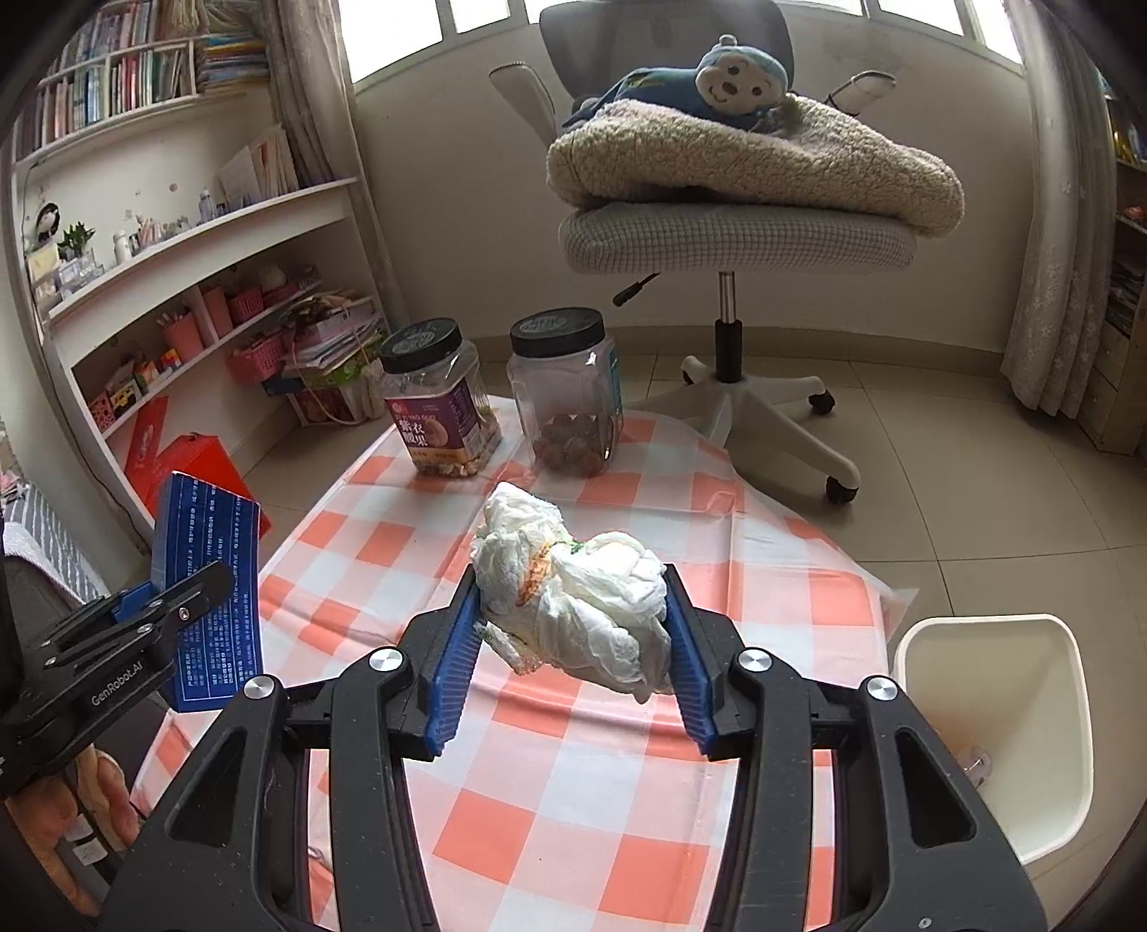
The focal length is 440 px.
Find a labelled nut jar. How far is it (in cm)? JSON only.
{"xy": [438, 401], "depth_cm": 43.8}
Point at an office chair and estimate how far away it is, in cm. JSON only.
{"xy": [730, 223], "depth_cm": 38.6}
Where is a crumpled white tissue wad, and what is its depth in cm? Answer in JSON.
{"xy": [573, 596], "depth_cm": 9.3}
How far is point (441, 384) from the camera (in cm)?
43.0
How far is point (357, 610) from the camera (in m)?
0.369
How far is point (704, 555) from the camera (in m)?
0.358
